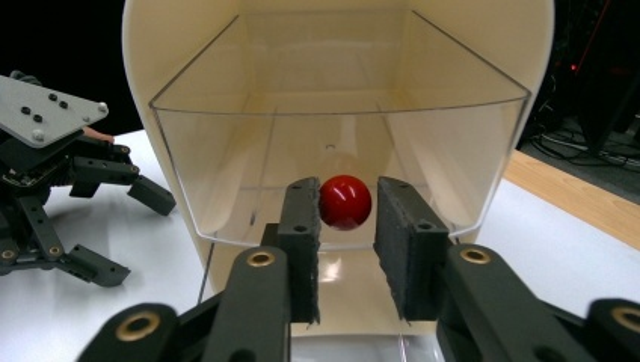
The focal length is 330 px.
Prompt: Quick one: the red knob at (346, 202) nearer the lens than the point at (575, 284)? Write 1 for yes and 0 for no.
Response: 1

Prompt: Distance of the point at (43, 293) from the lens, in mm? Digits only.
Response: 240

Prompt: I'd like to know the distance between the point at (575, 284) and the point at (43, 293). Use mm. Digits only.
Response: 390

